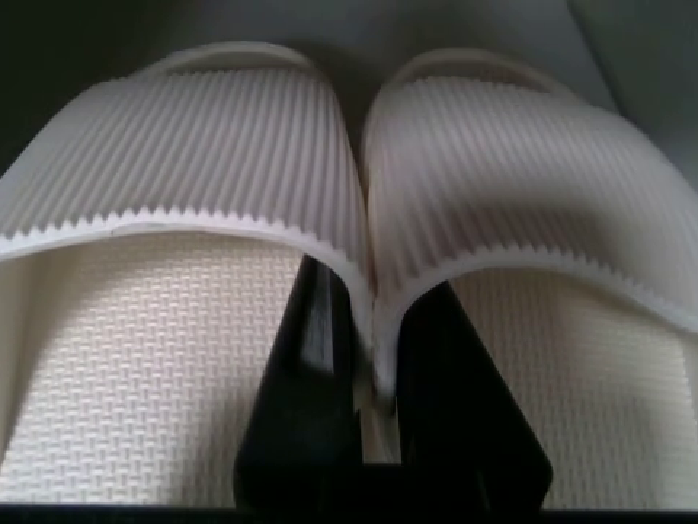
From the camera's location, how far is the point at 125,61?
25.8 cm

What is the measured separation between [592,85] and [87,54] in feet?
0.94

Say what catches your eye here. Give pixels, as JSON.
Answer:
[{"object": "white slippers", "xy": [233, 219]}]

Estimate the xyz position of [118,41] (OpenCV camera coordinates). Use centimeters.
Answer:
(-12.6, -12.0, 25.2)

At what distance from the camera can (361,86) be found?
0.27 meters

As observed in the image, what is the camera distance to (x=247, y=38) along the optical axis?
10.05 inches

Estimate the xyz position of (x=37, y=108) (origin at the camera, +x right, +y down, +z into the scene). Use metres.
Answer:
(-0.176, -0.087, 0.259)

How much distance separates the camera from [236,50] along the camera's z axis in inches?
9.67

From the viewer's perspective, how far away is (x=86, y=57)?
0.25 m

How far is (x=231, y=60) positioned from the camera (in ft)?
0.80

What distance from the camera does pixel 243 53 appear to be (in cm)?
24.5

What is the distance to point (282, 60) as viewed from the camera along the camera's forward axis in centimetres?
24.5
